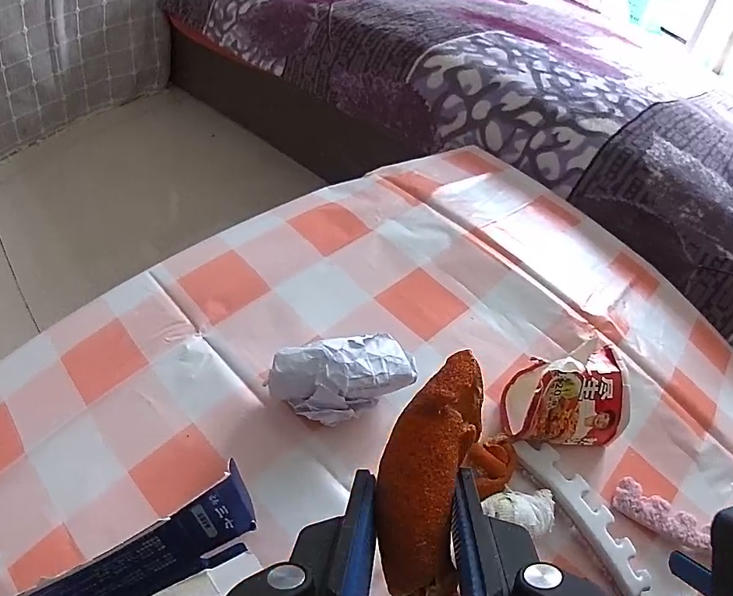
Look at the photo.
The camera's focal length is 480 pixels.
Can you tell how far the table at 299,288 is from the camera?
14.8 inches
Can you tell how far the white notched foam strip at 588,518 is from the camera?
10.2 inches
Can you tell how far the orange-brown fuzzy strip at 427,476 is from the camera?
4.1 inches
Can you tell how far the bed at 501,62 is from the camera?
24.1 inches
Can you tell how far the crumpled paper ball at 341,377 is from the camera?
10.7 inches
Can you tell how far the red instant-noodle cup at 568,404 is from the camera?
11.4 inches
